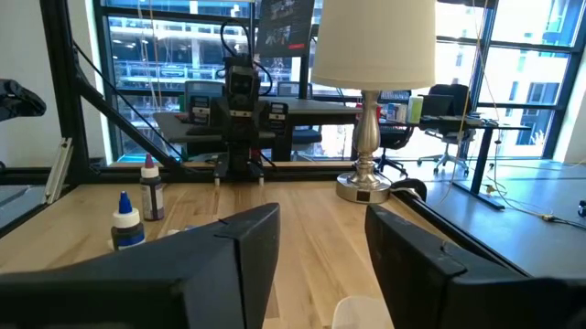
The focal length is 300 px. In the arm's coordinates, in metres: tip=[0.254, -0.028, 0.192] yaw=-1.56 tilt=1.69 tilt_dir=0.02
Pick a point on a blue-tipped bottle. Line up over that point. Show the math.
Blue-tipped bottle: pixel (126, 228)
Going straight down, the gripper lands: below the image
Offset right in the image ≈ -0.203 m
Offset up in the image ≈ 0.206 m
Image right, in the arm's axes = (cos(yaw), sin(yaw)) = (cos(-1.56), sin(-1.56)) = (0.011, -1.000)
Image up, in the arm's axes = (-sin(yaw), cos(yaw)) = (1.000, 0.011)
Move = offset right * image right + offset up * image up = -0.203 * (0.011, -1.000) + 0.206 * (1.000, 0.011) = (0.204, 0.205) m
New position = tip + move = (0.254, -0.028) + (0.204, 0.205) = (0.458, 0.177) m
Distance to move = sqrt(0.204^2 + 0.205^2) = 0.289 m
Already lined up (within 0.02 m)? 0.289 >= 0.02, so no
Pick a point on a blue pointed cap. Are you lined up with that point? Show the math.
Blue pointed cap: pixel (124, 206)
Going straight down, the gripper lands: below the image
Offset right in the image ≈ -0.207 m
Offset up in the image ≈ 0.214 m
Image right, in the arm's axes = (cos(yaw), sin(yaw)) = (cos(-1.56), sin(-1.56)) = (0.011, -1.000)
Image up, in the arm's axes = (-sin(yaw), cos(yaw)) = (1.000, 0.011)
Move = offset right * image right + offset up * image up = -0.207 * (0.011, -1.000) + 0.214 * (1.000, 0.011) = (0.212, 0.209) m
New position = tip + move = (0.254, -0.028) + (0.212, 0.209) = (0.466, 0.181) m
Distance to move = sqrt(0.212^2 + 0.209^2) = 0.298 m
Lined up (within 0.02 m)? 0.298 >= 0.02, so no
